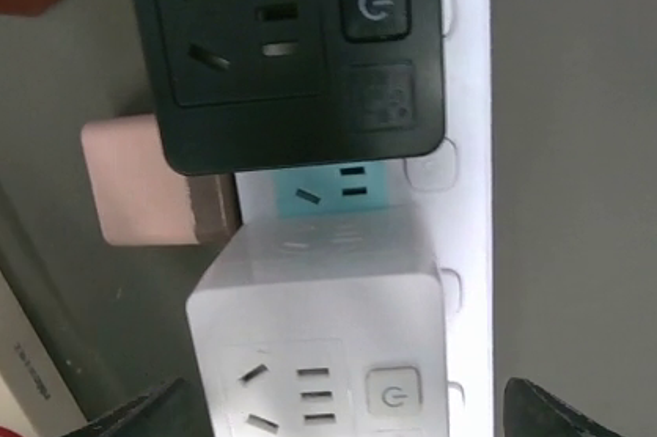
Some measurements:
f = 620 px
the black cube adapter near (293, 33) fingertip range (inches):
3
the big white adapter near (318, 312) z-depth (inches):
6
